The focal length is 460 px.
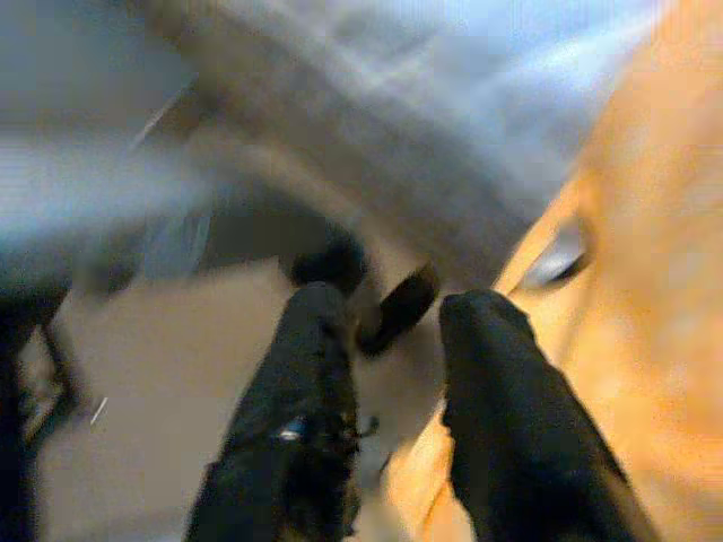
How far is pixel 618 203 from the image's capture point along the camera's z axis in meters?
0.184

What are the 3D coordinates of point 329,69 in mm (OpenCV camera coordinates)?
(-26, -164, 375)

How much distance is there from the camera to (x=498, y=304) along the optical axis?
9.0cm

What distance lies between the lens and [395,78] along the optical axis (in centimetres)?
28.4

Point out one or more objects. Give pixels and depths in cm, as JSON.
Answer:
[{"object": "blanket", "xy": [645, 259], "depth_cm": 18.0}]

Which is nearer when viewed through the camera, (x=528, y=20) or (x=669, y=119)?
(x=669, y=119)

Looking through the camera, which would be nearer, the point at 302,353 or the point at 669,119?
the point at 302,353

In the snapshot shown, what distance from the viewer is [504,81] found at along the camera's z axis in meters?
0.224

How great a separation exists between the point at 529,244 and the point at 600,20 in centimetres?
9.7

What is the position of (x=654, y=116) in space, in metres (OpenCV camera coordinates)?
(0.109, -0.056, 0.168)

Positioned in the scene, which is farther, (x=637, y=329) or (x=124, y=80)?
(x=124, y=80)

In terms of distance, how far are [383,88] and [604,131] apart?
0.159m

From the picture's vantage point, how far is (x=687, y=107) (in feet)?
0.524

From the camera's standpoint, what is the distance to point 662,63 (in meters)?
0.165

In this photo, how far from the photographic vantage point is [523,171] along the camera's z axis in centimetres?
24.3

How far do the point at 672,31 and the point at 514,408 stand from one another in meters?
0.170

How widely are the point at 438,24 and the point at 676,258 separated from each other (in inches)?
6.30

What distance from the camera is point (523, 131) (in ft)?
0.750
